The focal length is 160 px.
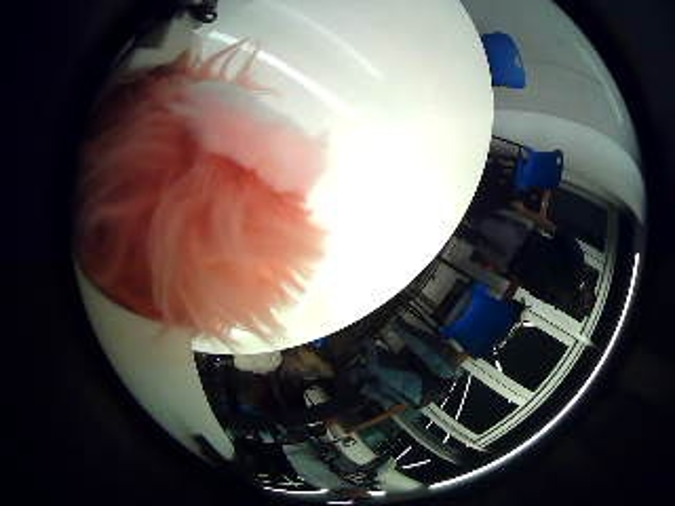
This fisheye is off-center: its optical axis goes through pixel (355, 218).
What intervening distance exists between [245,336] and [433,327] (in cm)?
141.1

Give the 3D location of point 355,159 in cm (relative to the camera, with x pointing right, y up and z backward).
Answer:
(-0.2, 5.8, -16.0)

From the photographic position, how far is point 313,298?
18.7 centimetres

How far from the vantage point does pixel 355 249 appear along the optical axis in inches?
7.77

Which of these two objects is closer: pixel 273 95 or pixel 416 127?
pixel 273 95

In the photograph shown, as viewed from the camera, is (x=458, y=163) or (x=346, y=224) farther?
(x=458, y=163)

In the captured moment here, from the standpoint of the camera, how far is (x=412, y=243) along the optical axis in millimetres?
260

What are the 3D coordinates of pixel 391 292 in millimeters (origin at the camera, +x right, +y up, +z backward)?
(64, -147, -278)

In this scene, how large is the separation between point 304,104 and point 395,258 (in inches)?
9.42

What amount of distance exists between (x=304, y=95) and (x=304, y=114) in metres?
0.02

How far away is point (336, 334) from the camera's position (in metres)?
1.39

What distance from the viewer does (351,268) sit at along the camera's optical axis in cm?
20.4

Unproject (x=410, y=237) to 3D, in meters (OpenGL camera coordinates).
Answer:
(0.086, -0.037, -0.251)

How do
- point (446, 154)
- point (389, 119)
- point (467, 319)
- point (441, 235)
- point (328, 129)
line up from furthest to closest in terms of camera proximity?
1. point (467, 319)
2. point (441, 235)
3. point (446, 154)
4. point (389, 119)
5. point (328, 129)

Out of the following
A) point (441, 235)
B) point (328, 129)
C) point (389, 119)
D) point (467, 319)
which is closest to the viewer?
point (328, 129)

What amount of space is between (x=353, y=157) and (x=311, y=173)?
48 mm

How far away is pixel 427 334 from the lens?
97.4 cm

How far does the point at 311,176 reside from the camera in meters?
0.14

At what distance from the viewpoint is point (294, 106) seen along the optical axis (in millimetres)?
114

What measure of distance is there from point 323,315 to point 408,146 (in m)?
0.27

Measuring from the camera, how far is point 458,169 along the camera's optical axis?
11.06 inches

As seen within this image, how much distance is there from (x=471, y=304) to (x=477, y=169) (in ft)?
3.51

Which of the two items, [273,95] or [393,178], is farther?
[393,178]
